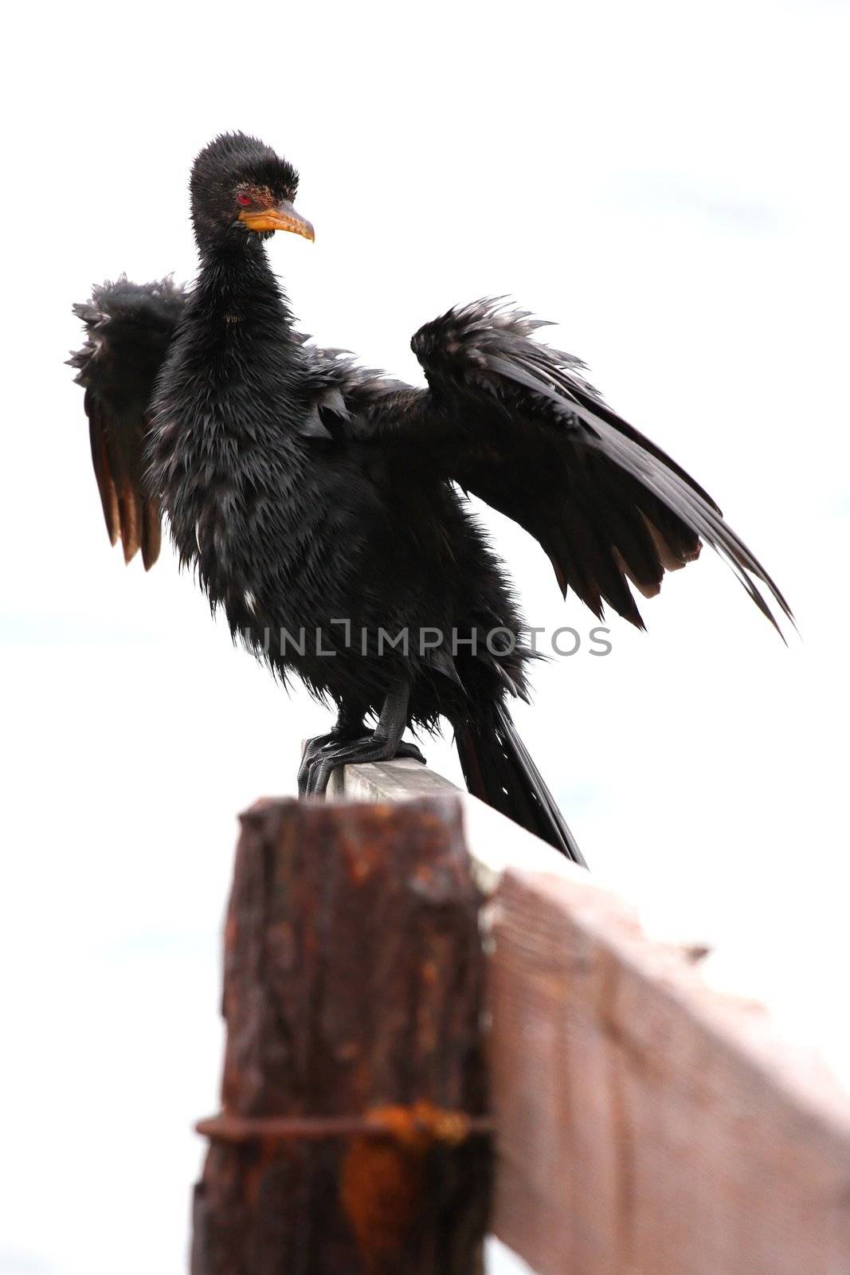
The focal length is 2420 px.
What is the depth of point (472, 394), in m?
1.166
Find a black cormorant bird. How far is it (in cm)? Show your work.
Pixel: (372, 490)
Edge pixels: (97, 291), (775, 622)
Size in the image = √((775 − 97)² + (622 − 291)²) = 754 px
True size ≈ 40.0 cm
Depth = focal length × true size ÷ size in the image = 2420 × 40.0 ÷ 754 = 128.4 cm
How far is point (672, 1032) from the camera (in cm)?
70.9
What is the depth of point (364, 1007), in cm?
75.0
